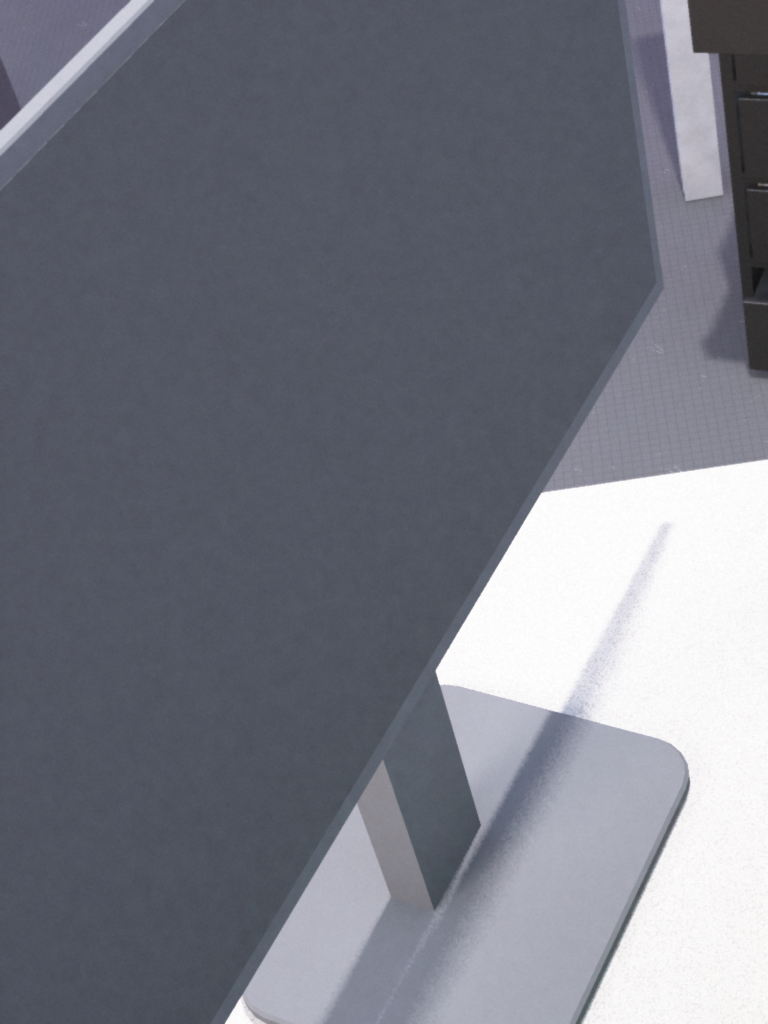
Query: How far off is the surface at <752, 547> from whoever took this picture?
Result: Its depth is about 1.080 meters.
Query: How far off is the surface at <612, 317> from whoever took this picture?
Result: Its depth is about 0.966 meters.
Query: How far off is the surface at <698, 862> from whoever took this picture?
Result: Its depth is about 0.937 meters.
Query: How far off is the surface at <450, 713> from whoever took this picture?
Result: Its depth is about 1.026 meters.
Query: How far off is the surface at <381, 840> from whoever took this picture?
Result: Its depth is about 0.910 meters.
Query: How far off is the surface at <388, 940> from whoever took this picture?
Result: Its depth is about 0.930 meters.
